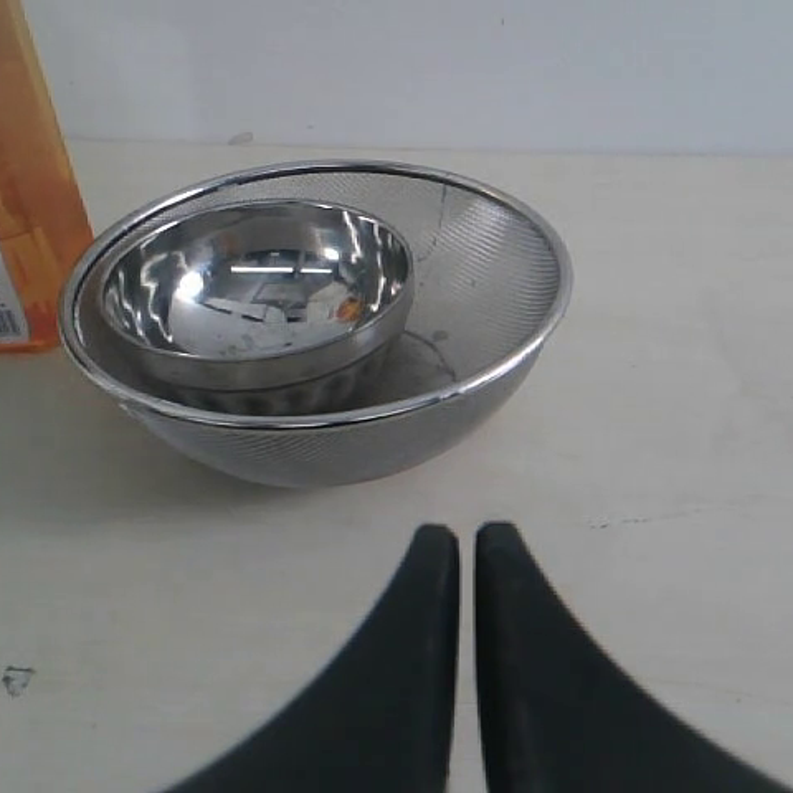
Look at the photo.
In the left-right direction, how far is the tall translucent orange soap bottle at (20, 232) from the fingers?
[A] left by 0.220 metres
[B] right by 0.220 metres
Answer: [A] left by 0.220 metres
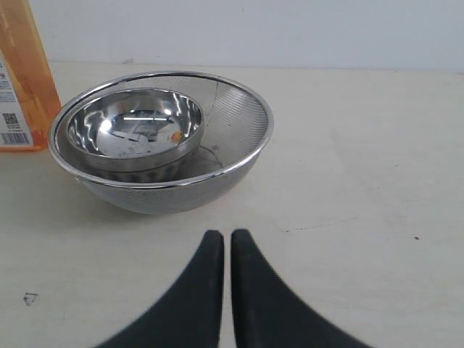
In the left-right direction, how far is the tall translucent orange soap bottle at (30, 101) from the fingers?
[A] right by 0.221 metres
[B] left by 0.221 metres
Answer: [B] left by 0.221 metres
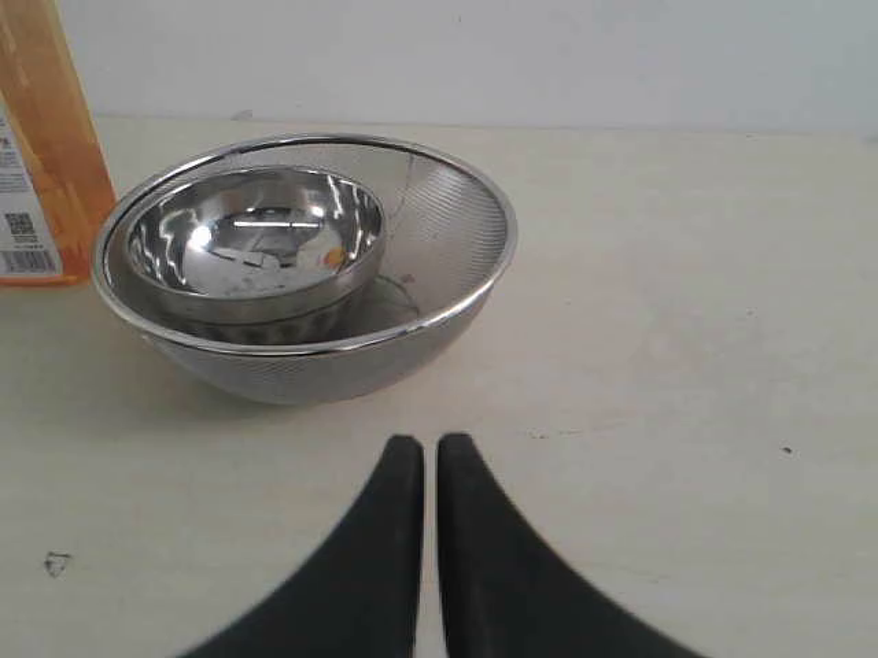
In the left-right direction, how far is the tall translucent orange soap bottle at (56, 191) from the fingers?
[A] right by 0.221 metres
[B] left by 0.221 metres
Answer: [B] left by 0.221 metres
